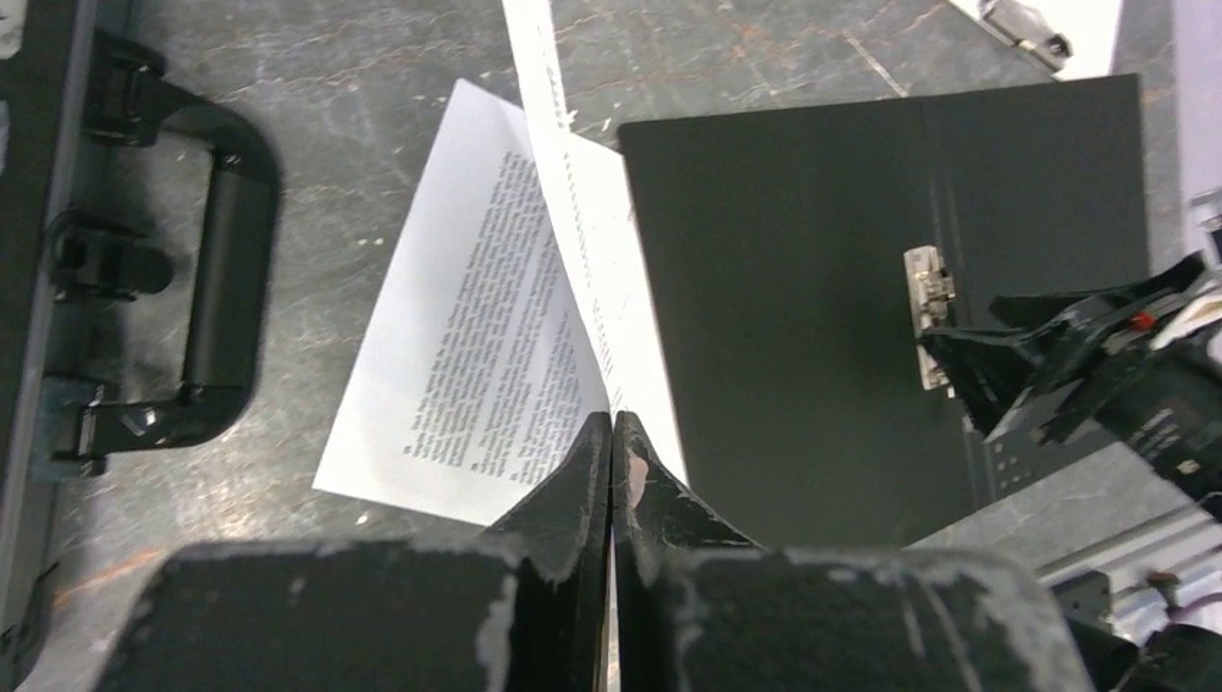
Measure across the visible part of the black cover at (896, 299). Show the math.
Actual size: about 30.1 cm
Endpoints: (878, 103), (919, 536)
Size in pixels = sqrt((919 - 878)^2 + (536 - 103)^2) = 435 px
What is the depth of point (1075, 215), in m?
0.503
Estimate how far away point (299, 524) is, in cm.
28.2
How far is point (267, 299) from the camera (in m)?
0.276
